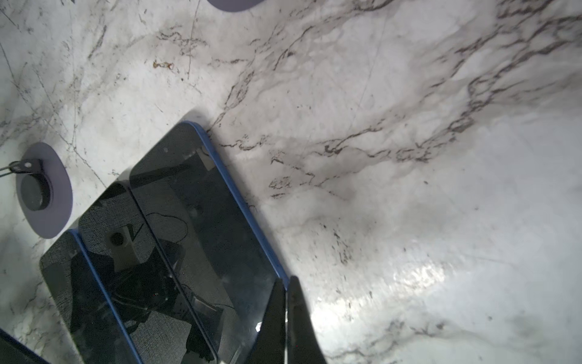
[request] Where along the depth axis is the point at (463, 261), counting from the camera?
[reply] approx. 3.9 in
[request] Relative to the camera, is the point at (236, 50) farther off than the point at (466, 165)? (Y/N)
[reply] Y
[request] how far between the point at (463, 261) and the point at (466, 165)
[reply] approx. 1.7 in
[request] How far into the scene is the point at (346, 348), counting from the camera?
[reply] approx. 4.7 in
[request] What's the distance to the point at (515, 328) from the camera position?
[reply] approx. 3.7 in
